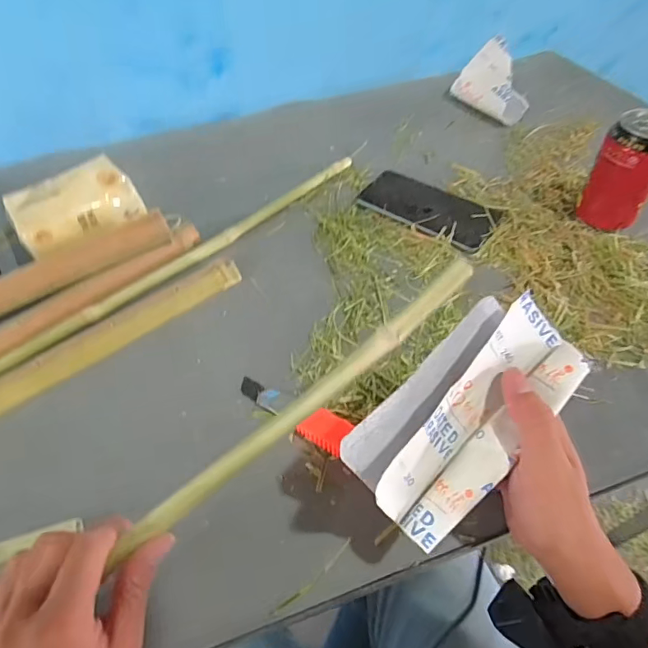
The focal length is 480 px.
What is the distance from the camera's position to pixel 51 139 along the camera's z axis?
1.122 m

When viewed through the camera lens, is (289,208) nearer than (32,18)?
Yes

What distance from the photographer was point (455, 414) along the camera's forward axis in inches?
11.71

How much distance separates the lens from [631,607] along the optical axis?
288mm

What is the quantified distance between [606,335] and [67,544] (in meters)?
0.462

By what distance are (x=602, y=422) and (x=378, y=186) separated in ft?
1.162

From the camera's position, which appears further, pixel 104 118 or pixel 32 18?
pixel 104 118

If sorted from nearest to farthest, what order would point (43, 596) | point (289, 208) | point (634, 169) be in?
point (43, 596)
point (634, 169)
point (289, 208)

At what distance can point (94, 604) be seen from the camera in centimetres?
26.8

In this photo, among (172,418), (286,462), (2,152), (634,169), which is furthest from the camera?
(2,152)

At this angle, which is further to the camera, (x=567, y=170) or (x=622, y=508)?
(x=622, y=508)

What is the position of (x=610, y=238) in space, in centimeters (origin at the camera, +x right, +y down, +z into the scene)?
(31.0, -9.2, 51.7)

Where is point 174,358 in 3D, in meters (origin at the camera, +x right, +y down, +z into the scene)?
(-0.140, 0.032, 0.448)

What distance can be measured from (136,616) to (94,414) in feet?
0.597

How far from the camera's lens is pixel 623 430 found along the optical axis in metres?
0.395

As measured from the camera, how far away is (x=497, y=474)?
11.55 inches

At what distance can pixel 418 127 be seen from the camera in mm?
683

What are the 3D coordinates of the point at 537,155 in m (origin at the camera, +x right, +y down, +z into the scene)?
(0.282, -0.223, 0.632)

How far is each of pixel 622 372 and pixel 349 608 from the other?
20.27 inches

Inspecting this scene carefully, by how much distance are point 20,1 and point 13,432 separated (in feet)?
3.197

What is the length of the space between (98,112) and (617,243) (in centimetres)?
111.0

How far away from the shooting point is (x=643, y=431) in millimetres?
393

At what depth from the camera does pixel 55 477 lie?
1.281 feet
